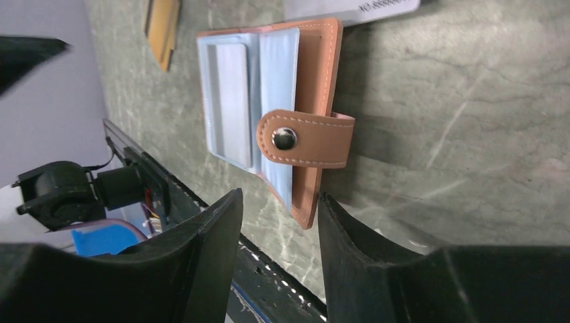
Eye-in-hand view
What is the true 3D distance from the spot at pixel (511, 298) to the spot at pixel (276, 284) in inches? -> Roughly 9.3 inches
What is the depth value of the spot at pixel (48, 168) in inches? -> Roughly 15.5 inches
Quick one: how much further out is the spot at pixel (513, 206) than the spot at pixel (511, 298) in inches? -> Roughly 3.0 inches
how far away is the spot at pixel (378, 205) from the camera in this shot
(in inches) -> Roughly 5.9 inches
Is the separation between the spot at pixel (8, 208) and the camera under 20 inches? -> Yep
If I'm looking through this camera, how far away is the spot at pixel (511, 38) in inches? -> Roughly 3.7 inches
